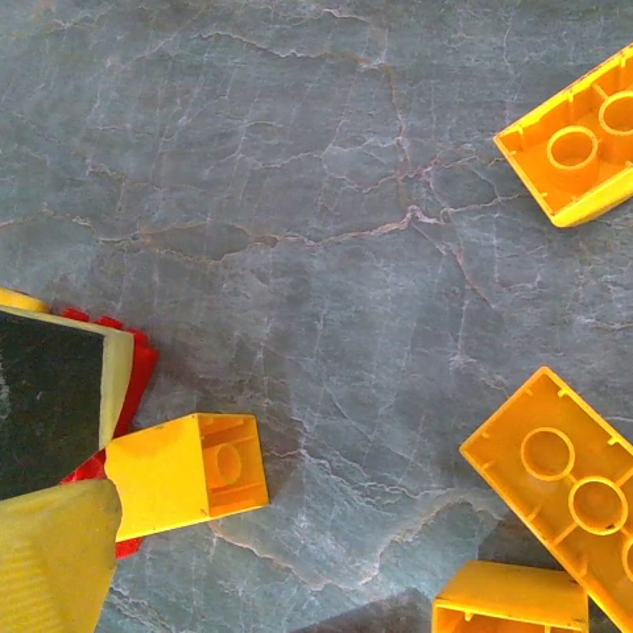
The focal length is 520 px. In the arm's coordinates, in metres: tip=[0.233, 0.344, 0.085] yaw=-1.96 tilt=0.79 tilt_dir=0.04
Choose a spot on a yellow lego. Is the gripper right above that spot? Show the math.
Yellow lego: at (492, 596)
Going straight down, the gripper lands at: (469, 481)
Offset right in the image ≈ 0.013 m
Offset up in the image ≈ -0.023 m
Image right, in the arm's axes = (cos(yaw), sin(yaw)) = (cos(-1.96), sin(-1.96)) = (-0.379, -0.925)
Image up, in the arm's axes = (-sin(yaw), cos(yaw)) = (0.925, -0.379)
Move = offset right × image right + offset up × image up = 0.013 × (-0.379, -0.925) + (-0.023) × (0.925, -0.379) = (-0.026, -0.003) m
Goal = tip + move = (0.233, 0.344) + (-0.026, -0.003) = (0.207, 0.341) m
Length of the move = √((-0.026)² + (-0.003)²) = 0.026 m
Lined up (within 0.02 m)? 0.026 ≥ 0.02, so no
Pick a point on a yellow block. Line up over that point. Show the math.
Yellow block: at (183, 471)
Going straight down, the gripper lands at: (469, 481)
Offset right in the image ≈ -0.079 m
Offset up in the image ≈ 0.002 m
Image right, in the arm's axes = (cos(yaw), sin(yaw)) = (cos(-1.96), sin(-1.96)) = (-0.379, -0.925)
Image up, in the arm's axes = (-sin(yaw), cos(yaw)) = (0.925, -0.379)
Move = offset right × image right + offset up × image up = -0.079 × (-0.379, -0.925) + 0.002 × (0.925, -0.379) = (0.032, 0.072) m
Goal = tip + move = (0.233, 0.344) + (0.032, 0.072) = (0.265, 0.416) m
Length of the move = √(0.032² + 0.072²) = 0.079 m
Lined up already (within 0.02 m)? 0.079 ≥ 0.02, so no
